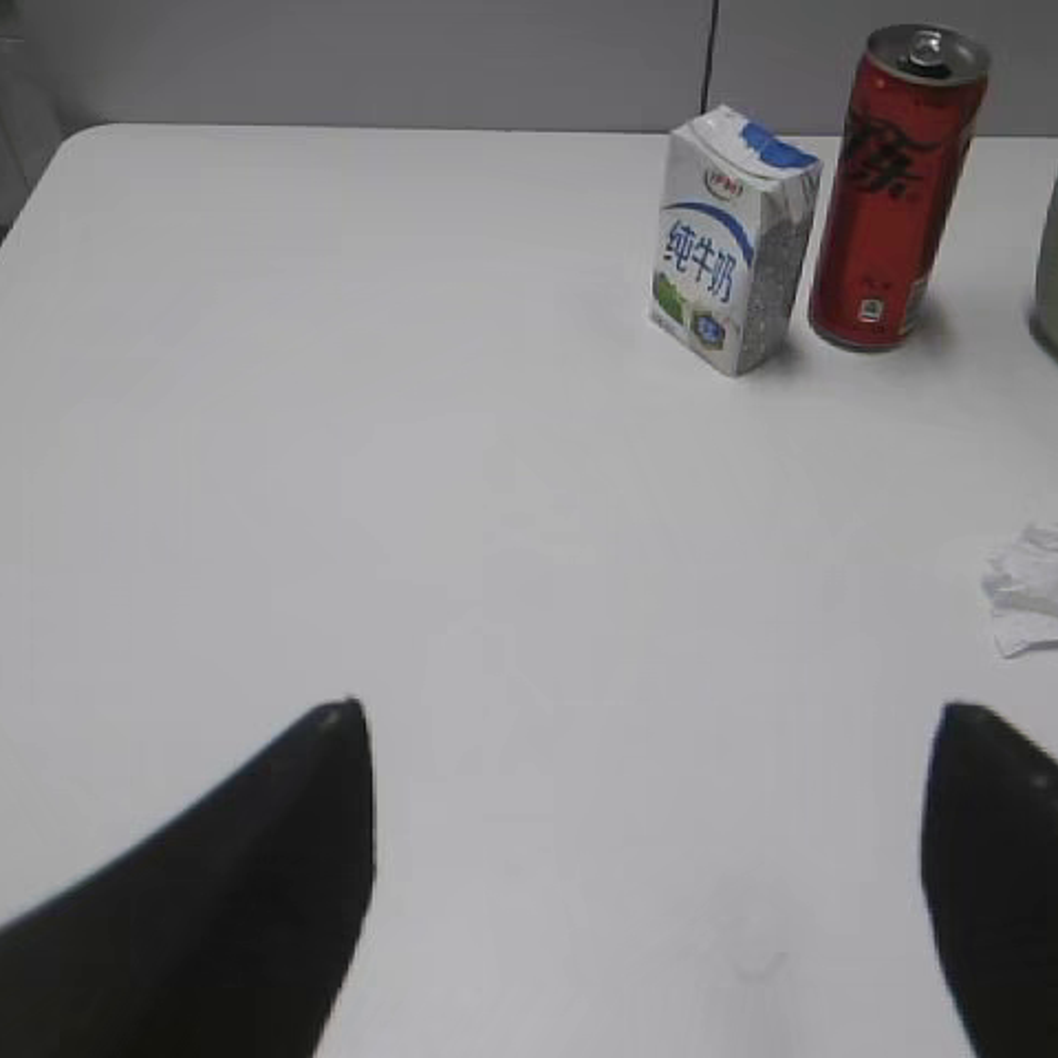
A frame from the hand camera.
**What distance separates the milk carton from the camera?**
Its depth is about 44.8 centimeters.

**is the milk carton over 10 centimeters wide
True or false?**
false

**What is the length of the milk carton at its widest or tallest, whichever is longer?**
About 11.0 centimeters, I think.

